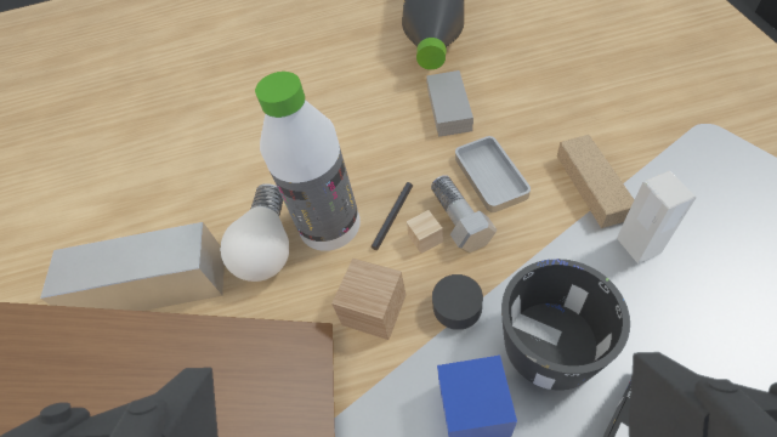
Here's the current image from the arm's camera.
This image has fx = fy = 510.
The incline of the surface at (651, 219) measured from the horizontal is 90°.
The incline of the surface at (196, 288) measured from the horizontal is 90°.
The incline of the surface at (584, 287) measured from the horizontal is 84°.
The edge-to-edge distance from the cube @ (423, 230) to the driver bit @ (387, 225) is 1.7 cm.
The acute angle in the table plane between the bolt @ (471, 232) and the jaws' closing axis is 68°.
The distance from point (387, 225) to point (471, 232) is 7.8 cm.
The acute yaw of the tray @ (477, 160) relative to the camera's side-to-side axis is 69°.
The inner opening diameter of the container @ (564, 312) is 7.0 cm.
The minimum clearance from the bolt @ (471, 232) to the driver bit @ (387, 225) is 2.2 cm.
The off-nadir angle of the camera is 36°.
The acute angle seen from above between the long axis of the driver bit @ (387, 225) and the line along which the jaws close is 62°.
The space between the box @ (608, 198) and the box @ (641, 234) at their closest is 1.0 cm.
